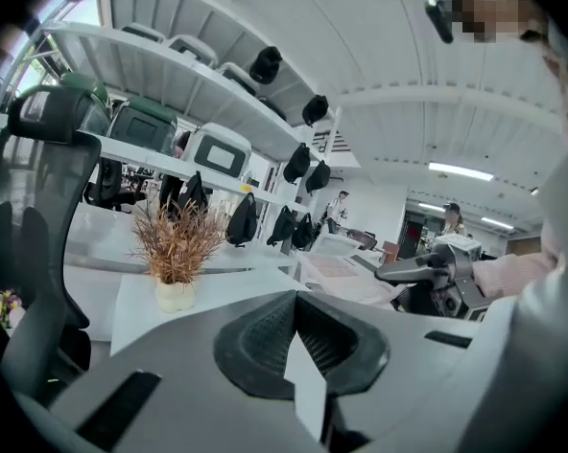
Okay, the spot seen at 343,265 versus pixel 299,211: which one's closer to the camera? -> spot seen at 343,265
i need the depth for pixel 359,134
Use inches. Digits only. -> 93.9
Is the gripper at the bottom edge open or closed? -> The gripper looks closed, with its dark jaws together.
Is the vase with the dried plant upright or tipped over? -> The vase is standing upright.
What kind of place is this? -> It is a bright indoor workspace with white shelving and ceiling lights.
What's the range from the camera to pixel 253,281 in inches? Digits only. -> 22.5
